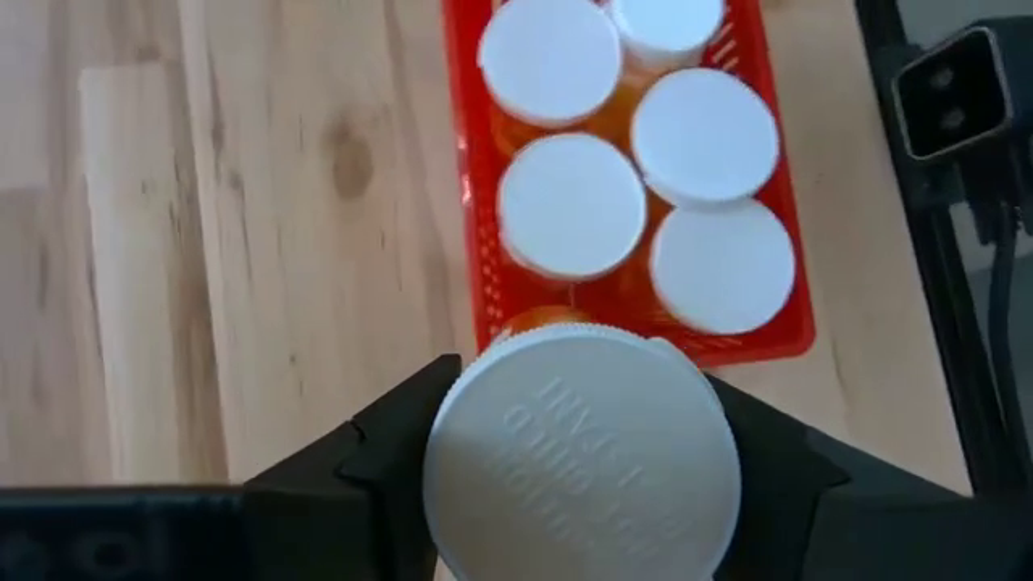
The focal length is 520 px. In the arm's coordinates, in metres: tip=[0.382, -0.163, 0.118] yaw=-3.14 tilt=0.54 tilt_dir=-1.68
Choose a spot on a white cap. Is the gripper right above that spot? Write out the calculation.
White cap: at (583, 484)
Going straight down, the gripper lands at: (568, 386)
Gap right in the picture ≈ -0.002 m
Gap up in the picture ≈ -0.015 m
Picture right, in the arm's axes = (cos(yaw), sin(yaw)) = (cos(-3.14), sin(-3.14)) = (-1.000, -0.002)
Picture up, in the arm's axes = (-sin(yaw), cos(yaw)) = (0.002, -1.000)
Move = gap right · picture right + gap up · picture up = -0.002 · (-1.000, -0.002) + (-0.015) · (0.002, -1.000) = (0.002, 0.015) m
New position = tip + move = (0.382, -0.163) + (0.002, 0.015) = (0.384, -0.148) m
Length of the move = √(0.002² + 0.015²) = 0.015 m
Lined up (within 0.02 m)? 0.015 < 0.02, so yes
